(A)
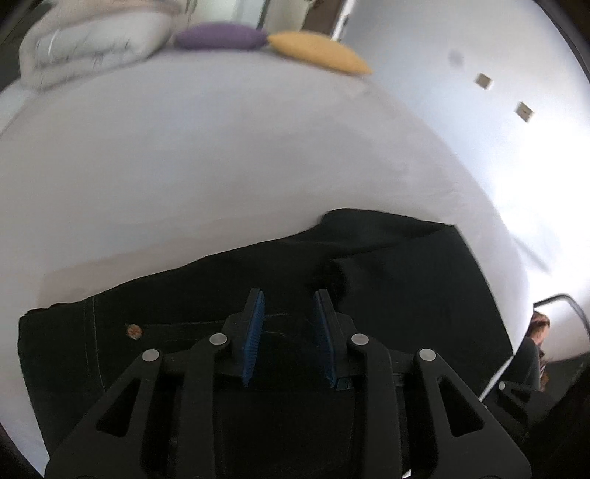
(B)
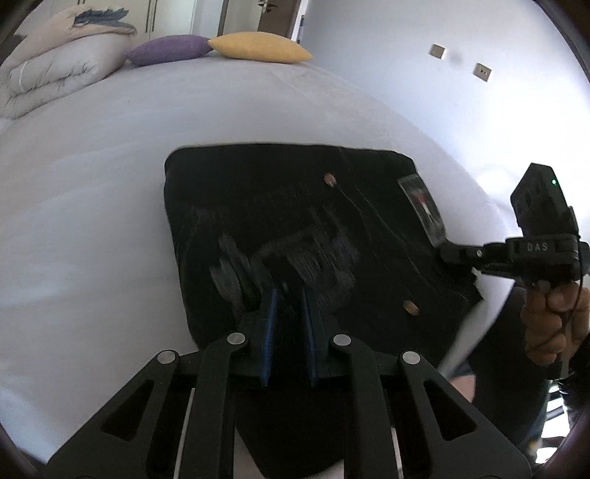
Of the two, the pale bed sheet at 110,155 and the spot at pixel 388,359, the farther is the pale bed sheet at 110,155.
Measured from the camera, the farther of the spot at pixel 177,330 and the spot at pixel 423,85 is the spot at pixel 423,85.
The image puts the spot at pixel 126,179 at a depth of 17.6 centimeters.
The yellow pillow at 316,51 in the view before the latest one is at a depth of 62.5 centimeters.
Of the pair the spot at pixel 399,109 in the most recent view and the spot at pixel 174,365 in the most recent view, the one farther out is the spot at pixel 399,109 in the most recent view.
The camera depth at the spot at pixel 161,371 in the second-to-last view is 6.1 centimeters.
